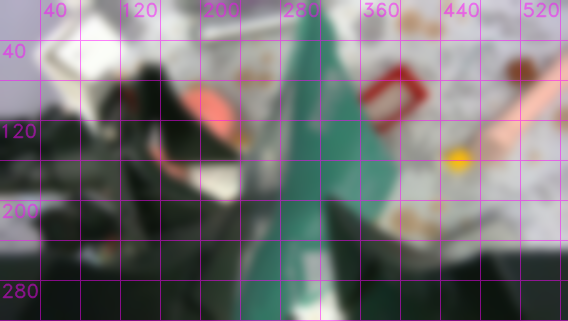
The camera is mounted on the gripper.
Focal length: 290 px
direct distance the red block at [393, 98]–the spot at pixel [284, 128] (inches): 14.6
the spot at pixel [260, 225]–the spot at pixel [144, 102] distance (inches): 6.0
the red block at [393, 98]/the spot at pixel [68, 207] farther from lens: spot at pixel [68, 207]
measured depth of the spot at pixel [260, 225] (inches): 5.9
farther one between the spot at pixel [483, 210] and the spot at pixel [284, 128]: spot at pixel [483, 210]
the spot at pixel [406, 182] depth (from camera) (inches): 17.9
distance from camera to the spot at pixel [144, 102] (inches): 9.1
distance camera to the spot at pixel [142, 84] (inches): 9.0
